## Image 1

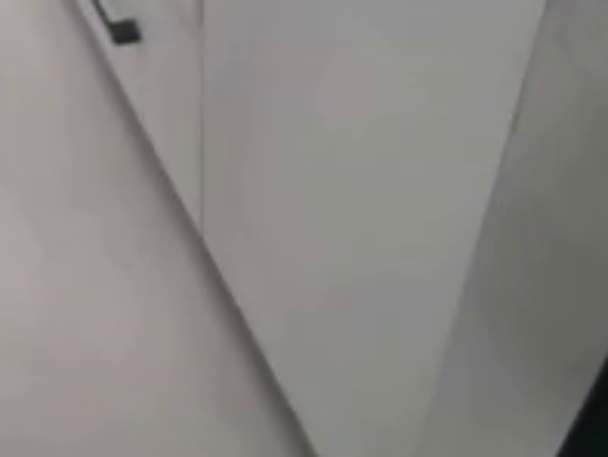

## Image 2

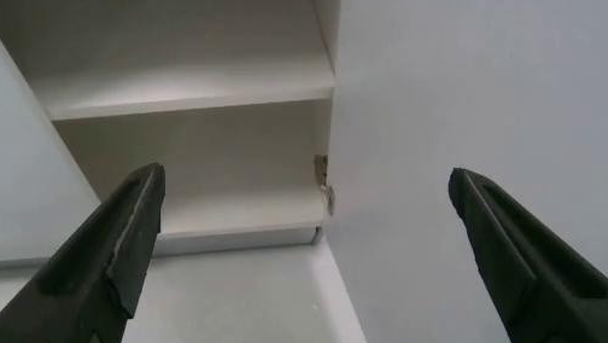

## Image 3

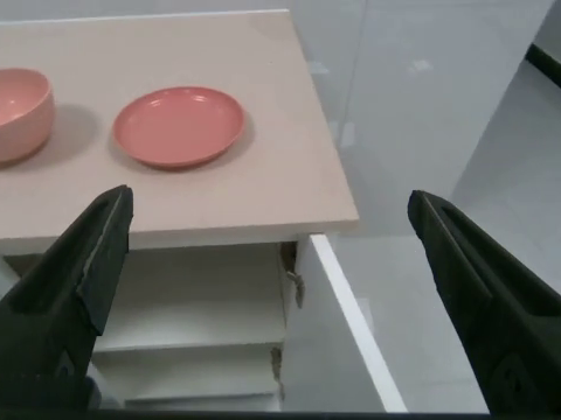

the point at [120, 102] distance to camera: 55.2 centimeters.
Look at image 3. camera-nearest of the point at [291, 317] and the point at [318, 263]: The point at [318, 263].
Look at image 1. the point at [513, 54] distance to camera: 33.9 centimeters.
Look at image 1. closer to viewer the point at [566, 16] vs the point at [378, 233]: The point at [566, 16].
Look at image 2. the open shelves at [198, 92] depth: 51.4 centimeters.
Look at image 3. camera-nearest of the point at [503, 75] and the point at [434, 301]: The point at [503, 75].
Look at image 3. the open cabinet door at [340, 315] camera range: 38.3 centimeters.
